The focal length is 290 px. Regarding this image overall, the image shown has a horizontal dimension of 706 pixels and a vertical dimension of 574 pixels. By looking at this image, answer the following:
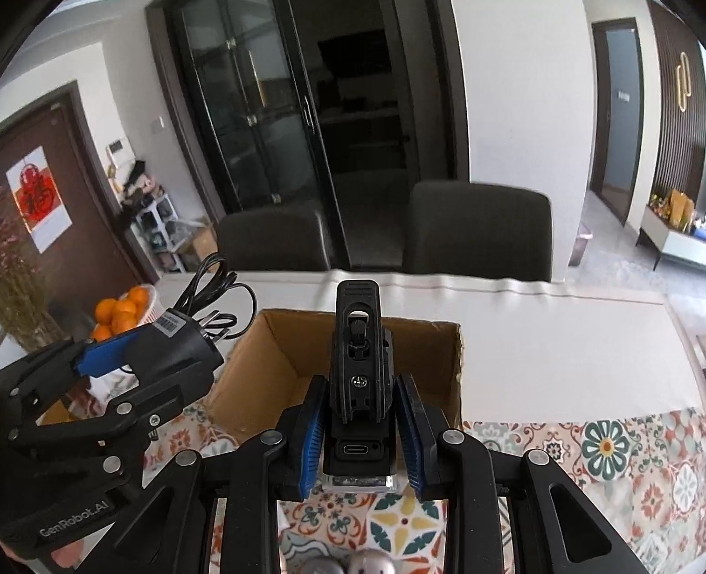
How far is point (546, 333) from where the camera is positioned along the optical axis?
1.310 feet

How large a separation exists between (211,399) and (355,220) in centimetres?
225.6

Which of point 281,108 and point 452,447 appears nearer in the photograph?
point 452,447

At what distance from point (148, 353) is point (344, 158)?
3.434 metres

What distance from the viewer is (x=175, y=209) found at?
5.731 ft

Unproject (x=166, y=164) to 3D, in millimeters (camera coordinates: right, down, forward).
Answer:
(-1241, -846, 1501)

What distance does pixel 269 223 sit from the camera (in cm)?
70.1

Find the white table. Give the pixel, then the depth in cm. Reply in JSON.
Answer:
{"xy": [566, 352], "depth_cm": 36.2}

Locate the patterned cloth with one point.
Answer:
[612,454]

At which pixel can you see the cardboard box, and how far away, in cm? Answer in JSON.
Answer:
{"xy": [282, 356], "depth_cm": 38.0}

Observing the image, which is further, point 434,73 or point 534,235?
point 434,73

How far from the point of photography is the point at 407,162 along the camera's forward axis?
4.820ft

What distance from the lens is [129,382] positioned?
0.398 m

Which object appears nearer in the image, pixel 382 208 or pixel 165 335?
pixel 165 335

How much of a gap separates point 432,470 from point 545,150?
138.8 cm

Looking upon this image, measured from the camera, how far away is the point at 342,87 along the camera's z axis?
8.623 feet

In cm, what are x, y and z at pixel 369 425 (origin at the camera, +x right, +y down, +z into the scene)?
(0.5, 4.6, 8.9)

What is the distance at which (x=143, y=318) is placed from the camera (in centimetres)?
53.2

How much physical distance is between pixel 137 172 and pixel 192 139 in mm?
560

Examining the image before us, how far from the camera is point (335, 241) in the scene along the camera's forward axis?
1.745 m
